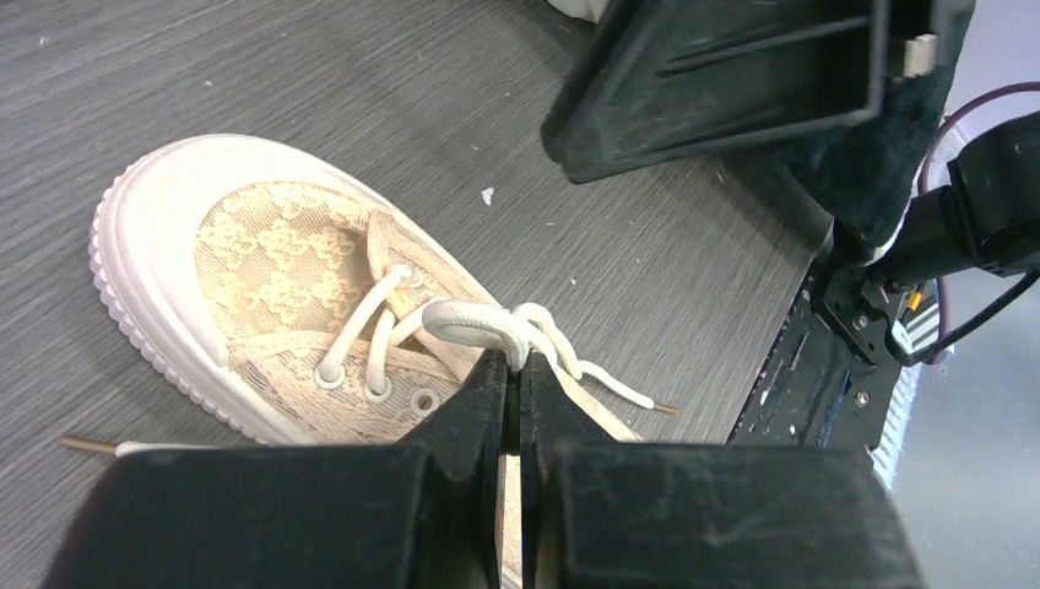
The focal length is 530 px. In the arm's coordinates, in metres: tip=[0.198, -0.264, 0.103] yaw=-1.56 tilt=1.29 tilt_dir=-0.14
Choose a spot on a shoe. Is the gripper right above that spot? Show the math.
Shoe: pixel (269, 275)
Spot straight below the gripper: (417, 410)
Error right in the image ≈ -0.065 m
Error up in the image ≈ 0.034 m
Image right, in the arm's axes = (cos(yaw), sin(yaw)) = (cos(-1.56), sin(-1.56)) = (0.011, -1.000)
Image up, in the arm's axes = (-sin(yaw), cos(yaw)) = (1.000, 0.011)
Move = error right × image right + error up × image up = -0.065 × (0.011, -1.000) + 0.034 × (1.000, 0.011) = (0.033, 0.065) m
Target = tip + move = (0.198, -0.264) + (0.033, 0.065) = (0.231, -0.199) m
Length of the move = √(0.033² + 0.065²) = 0.073 m
Lined up (within 0.02 m)? 0.073 ≥ 0.02, so no
